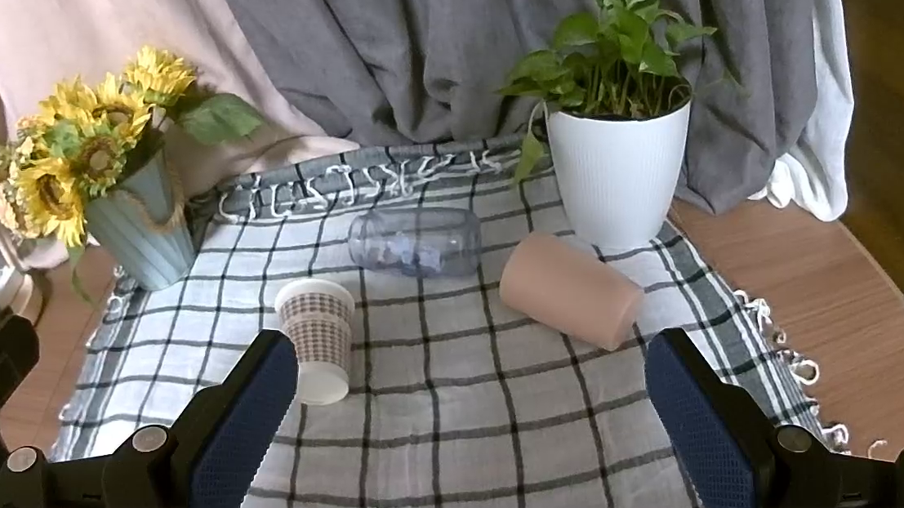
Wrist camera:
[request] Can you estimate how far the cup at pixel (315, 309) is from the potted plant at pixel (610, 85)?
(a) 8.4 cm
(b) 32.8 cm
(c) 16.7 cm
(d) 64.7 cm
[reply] (b) 32.8 cm
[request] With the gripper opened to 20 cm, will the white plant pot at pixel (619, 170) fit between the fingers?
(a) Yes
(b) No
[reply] (a) Yes
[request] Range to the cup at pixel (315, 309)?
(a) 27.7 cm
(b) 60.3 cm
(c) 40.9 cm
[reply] (c) 40.9 cm
